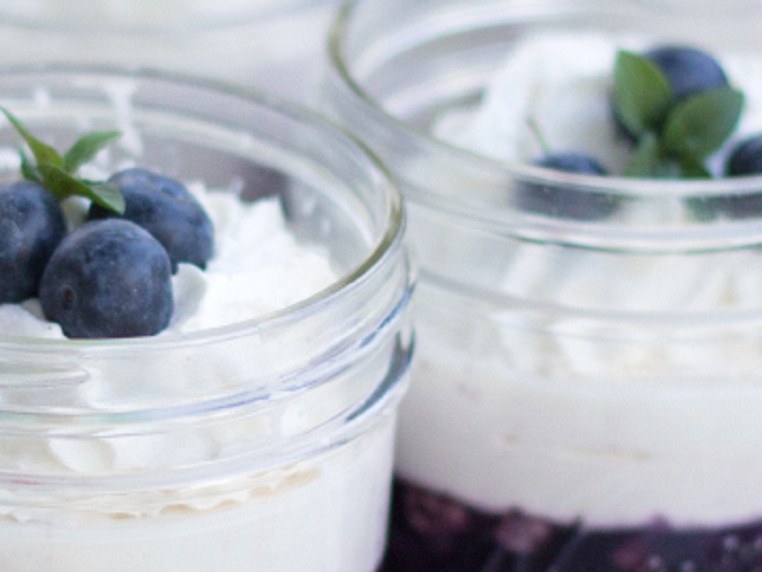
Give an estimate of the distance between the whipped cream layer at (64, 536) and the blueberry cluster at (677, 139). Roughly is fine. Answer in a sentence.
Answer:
The whipped cream layer at (64, 536) and the blueberry cluster at (677, 139) are 11 cm apart.
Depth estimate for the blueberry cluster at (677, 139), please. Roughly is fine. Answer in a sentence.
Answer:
Relative to the camera, the blueberry cluster at (677, 139) sits at a depth of 43 cm.
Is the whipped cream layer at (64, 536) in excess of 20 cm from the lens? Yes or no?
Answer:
yes
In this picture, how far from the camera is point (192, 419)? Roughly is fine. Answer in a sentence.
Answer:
The depth of point (192, 419) is 36 cm.
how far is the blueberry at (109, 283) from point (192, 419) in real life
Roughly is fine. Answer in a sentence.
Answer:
Taking depth into account, point (192, 419) and the blueberry at (109, 283) are 2 cm apart.
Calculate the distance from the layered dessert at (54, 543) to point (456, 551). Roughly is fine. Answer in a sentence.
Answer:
As the crow flies, the layered dessert at (54, 543) to point (456, 551) is 8 cm.
